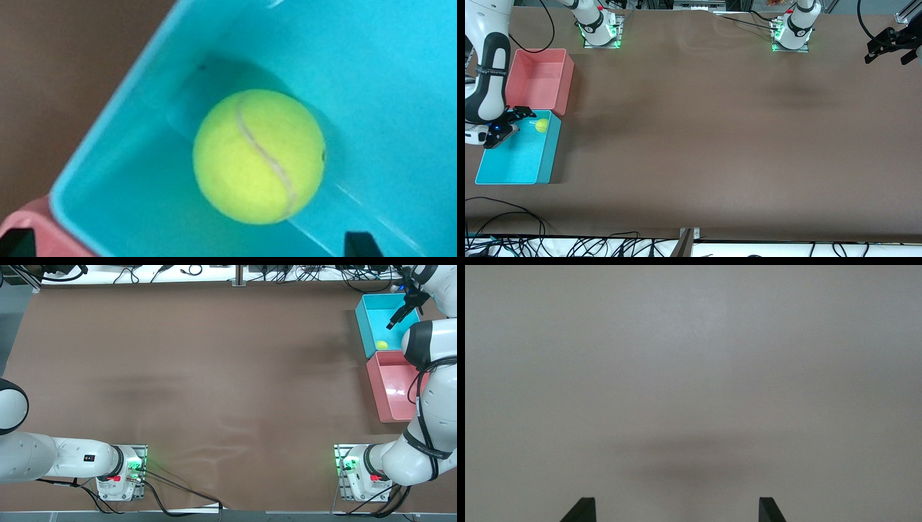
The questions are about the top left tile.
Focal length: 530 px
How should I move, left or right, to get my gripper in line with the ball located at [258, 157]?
right
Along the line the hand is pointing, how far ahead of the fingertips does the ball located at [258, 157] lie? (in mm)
86
